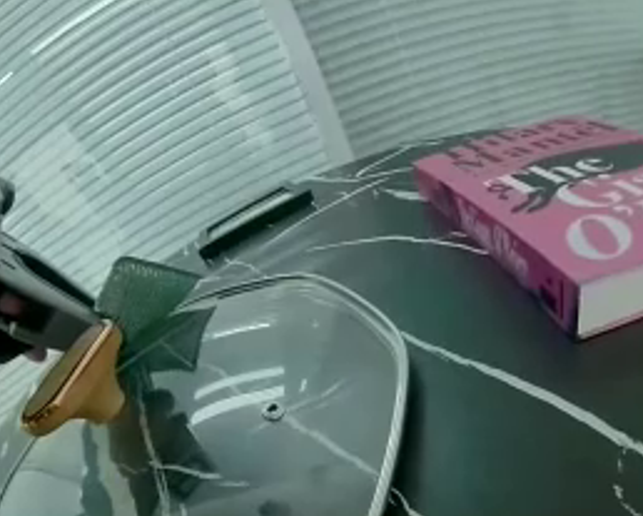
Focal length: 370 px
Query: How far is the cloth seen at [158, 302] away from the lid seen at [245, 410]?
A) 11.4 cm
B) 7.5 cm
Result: A) 11.4 cm
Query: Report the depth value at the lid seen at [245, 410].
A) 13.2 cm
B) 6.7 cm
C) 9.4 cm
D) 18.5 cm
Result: D) 18.5 cm
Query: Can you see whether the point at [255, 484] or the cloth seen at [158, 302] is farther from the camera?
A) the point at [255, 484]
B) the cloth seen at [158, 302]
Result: B) the cloth seen at [158, 302]
